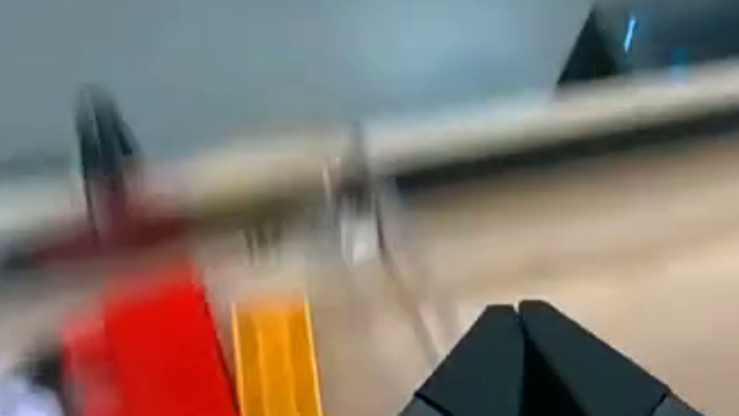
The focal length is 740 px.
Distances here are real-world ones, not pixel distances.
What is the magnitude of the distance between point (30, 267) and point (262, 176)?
107 millimetres

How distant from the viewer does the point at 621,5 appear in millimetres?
777

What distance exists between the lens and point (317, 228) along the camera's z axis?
13.77 inches

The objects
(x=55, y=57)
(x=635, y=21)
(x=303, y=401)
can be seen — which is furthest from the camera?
(x=55, y=57)

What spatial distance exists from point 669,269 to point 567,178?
2.70 inches

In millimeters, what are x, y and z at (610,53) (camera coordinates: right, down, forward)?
(259, -166, 766)

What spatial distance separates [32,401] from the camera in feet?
0.991

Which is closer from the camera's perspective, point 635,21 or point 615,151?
point 615,151

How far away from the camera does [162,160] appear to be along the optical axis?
1.150ft

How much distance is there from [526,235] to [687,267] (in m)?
0.085

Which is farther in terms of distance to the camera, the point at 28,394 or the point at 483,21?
the point at 483,21

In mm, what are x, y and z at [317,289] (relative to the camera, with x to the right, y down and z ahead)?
(-23, 37, 339)

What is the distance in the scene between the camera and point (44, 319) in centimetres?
32.9

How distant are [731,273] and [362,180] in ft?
0.629

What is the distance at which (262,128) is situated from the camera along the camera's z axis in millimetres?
1292

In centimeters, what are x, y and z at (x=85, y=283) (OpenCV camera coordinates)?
(-12.2, 3.3, 33.5)

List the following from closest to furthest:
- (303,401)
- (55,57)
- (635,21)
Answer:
(303,401) → (635,21) → (55,57)

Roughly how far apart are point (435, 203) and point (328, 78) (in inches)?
39.64

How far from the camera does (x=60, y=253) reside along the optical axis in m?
0.338

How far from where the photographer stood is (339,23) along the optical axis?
1.376 metres

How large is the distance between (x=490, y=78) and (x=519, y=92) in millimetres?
60

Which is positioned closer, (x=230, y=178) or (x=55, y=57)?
(x=230, y=178)

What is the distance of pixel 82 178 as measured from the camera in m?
0.342
